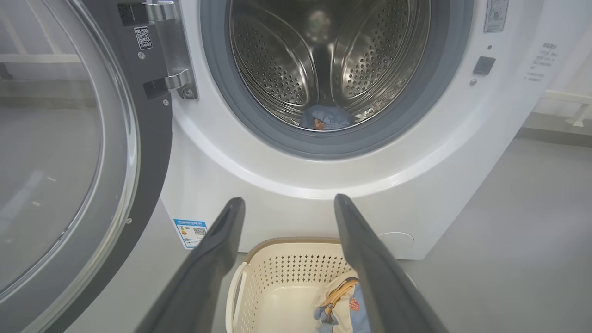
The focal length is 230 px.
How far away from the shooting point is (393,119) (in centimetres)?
34.5

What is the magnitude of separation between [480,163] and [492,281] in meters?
0.369

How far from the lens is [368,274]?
7.2cm

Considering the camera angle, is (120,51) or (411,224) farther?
(411,224)

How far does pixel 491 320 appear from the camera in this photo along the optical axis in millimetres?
457

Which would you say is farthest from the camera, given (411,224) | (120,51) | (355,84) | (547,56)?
(355,84)

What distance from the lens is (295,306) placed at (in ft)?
1.553

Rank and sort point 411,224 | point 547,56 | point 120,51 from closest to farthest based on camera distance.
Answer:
point 120,51 < point 547,56 < point 411,224

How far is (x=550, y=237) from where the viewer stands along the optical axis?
628 millimetres

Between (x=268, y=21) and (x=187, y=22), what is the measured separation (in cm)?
32.2

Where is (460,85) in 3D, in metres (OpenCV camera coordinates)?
(0.224, -0.103, 0.304)

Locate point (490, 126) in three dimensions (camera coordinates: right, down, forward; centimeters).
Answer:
(28.1, -5.1, 32.1)

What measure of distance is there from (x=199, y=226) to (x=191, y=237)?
0.166 ft

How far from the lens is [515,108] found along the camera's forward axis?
11.98 inches

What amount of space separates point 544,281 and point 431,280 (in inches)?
11.60

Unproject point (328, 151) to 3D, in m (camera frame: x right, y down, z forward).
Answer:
(0.055, -0.015, 0.378)

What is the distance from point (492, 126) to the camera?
322mm

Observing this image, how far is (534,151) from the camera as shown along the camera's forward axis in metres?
1.011

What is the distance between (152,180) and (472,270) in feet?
2.324

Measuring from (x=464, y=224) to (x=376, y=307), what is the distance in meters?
0.775

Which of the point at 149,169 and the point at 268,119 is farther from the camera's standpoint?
the point at 268,119

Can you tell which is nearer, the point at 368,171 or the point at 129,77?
the point at 129,77

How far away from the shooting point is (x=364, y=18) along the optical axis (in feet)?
1.721
